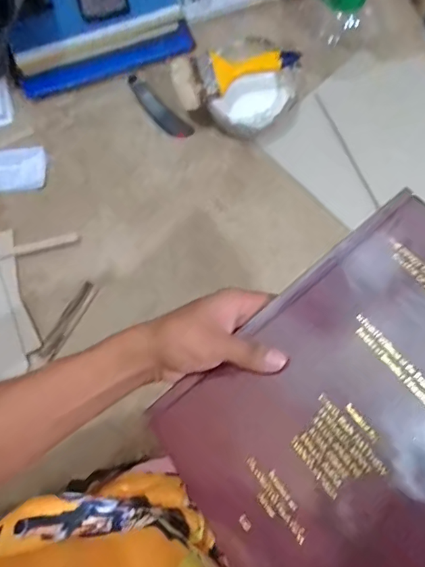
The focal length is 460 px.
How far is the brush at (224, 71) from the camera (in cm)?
69.9
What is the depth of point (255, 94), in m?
0.682
